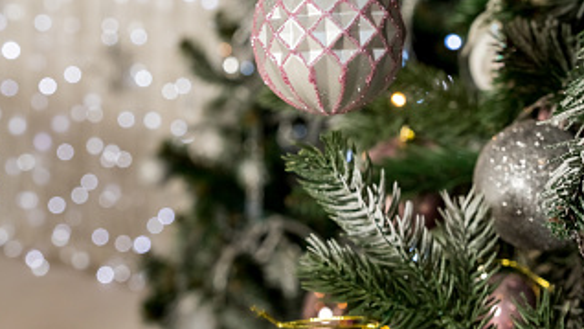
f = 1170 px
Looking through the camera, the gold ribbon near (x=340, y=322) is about 688 millimetres away.
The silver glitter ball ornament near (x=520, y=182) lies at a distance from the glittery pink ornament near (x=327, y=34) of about 150 millimetres.
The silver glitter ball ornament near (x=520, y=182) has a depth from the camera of 657 millimetres.
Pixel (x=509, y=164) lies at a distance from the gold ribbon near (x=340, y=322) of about 136 millimetres.
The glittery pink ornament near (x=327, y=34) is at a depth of 597 millimetres.
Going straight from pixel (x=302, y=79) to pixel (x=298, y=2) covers 40 millimetres.
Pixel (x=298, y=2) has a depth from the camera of 597 millimetres.
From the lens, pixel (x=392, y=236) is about 663 millimetres away.
